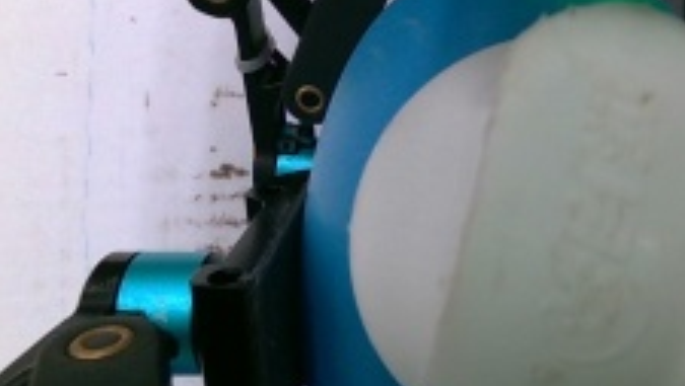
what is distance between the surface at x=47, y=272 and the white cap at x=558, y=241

11.5 inches

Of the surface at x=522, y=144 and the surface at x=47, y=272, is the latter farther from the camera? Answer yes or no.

yes

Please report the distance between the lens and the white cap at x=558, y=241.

2.3 inches

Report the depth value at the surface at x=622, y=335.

2.3 inches

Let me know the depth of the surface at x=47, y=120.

12.2 inches

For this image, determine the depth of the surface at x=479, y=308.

2.4 inches

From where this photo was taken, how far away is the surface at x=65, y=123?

12.1 inches

